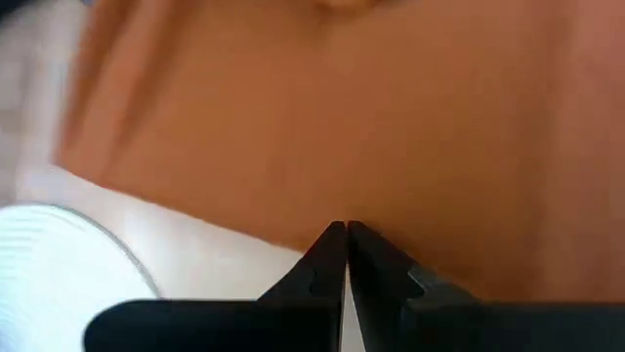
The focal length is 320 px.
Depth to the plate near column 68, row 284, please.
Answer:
16.3 cm.
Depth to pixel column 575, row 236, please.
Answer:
8.1 cm.
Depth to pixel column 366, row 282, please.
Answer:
7.9 cm.
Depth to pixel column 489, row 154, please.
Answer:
9.3 cm.
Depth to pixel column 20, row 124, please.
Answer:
22.5 cm.
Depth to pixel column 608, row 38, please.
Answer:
8.4 cm.
